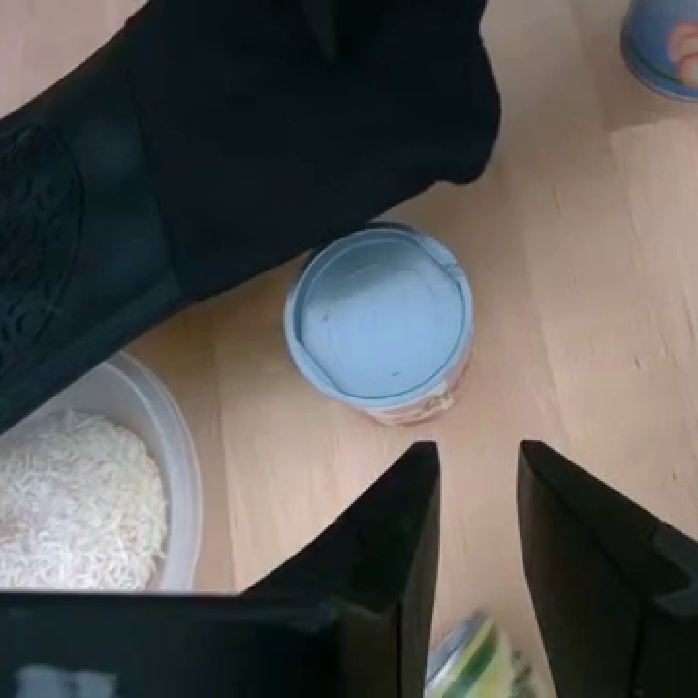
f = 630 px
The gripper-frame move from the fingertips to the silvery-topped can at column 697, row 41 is 3.9 inches to the right, 3.5 inches up and 7.0 inches forward.
